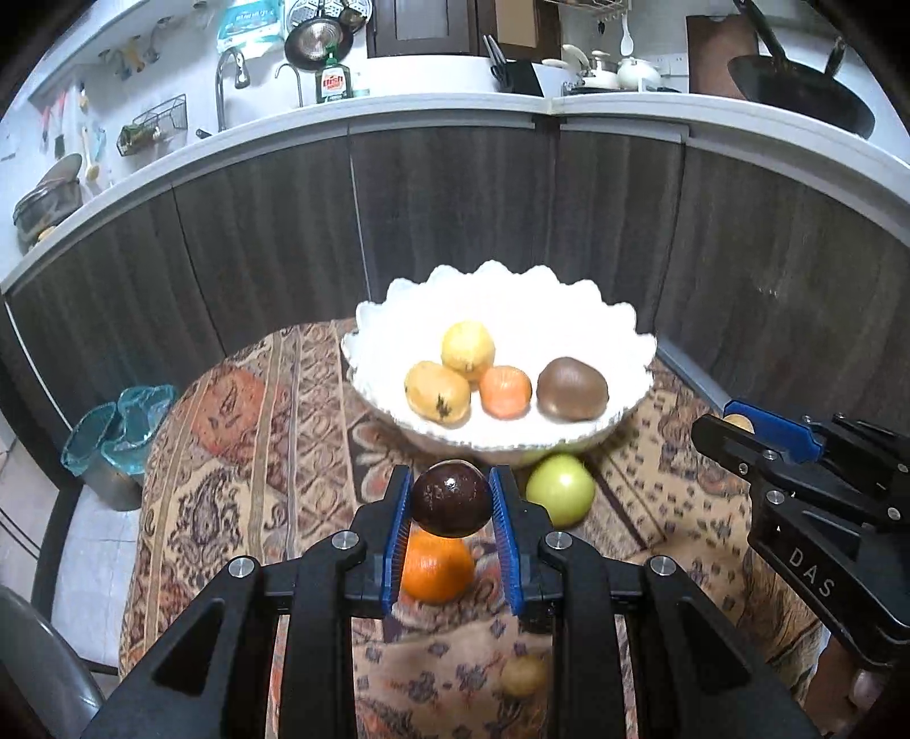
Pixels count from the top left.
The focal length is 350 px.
1. in camera coordinates (x right, y down, z forward), what is the position of the green apple? use centimetres.
(6.9, 6.2, 20.9)
